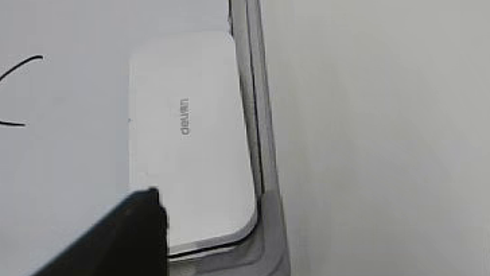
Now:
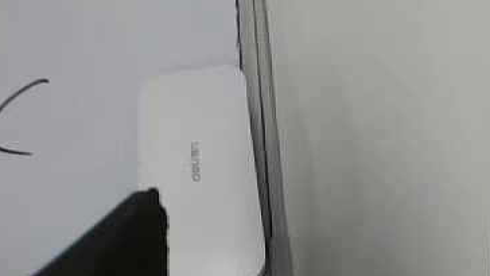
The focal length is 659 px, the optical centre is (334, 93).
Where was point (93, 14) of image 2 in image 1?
out of view
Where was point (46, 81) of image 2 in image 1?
[40, 57]
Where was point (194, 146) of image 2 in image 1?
[183, 102]
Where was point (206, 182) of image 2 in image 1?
[196, 137]
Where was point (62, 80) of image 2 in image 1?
[55, 55]
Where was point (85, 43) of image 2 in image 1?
[78, 21]
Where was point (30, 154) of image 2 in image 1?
[24, 124]
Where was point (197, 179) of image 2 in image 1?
[186, 133]
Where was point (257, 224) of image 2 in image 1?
[248, 176]
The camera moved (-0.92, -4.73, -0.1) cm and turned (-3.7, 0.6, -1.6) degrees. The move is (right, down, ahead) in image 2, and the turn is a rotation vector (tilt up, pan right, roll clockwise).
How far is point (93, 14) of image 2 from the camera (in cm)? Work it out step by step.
Same point in image 1: out of view, so can't triangulate
Depth ≈ 44.6 cm
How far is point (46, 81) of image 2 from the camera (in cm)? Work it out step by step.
Same point in image 1: (40, 57)
Lens distortion: small
With the camera's turn undone = (40, 57) rotated by (3.7, -0.6, 1.6) degrees = (32, 5)
Disparity in y = 5 − 81 = -76 px
Pixels from centre = 5 − 93 = -88 px
Depth = (focal length × move down − pixels from centre × move ahead) / disparity = (659 × (-4.73) − (-88) × (-0.1)) / (-76) = (-3117.07 − 8.8) / (-76) = -3125.87 / (-76) = 41.1 cm
